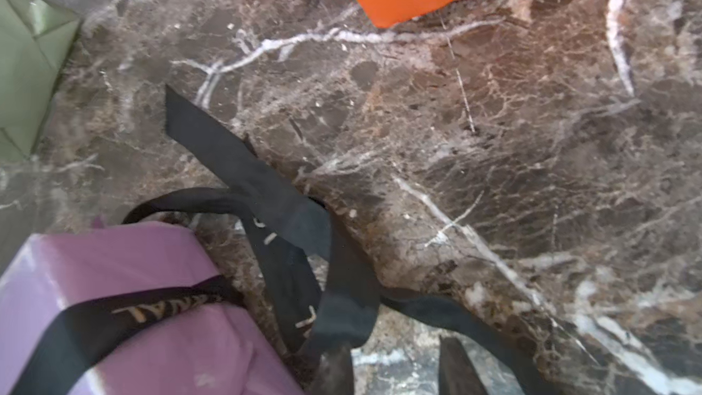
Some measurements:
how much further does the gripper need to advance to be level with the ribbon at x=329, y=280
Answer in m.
0.039
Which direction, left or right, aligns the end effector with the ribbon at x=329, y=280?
left
